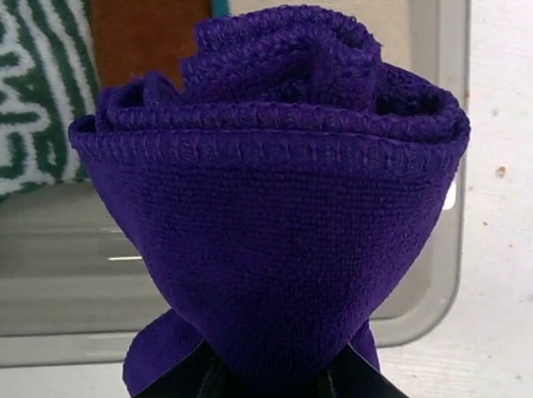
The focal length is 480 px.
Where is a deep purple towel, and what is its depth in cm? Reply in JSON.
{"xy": [276, 191], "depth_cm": 7.7}
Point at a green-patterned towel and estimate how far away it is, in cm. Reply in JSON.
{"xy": [0, 38], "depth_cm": 23.7}
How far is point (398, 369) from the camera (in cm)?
37.8
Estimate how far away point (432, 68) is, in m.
0.286
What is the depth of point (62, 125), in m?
0.247
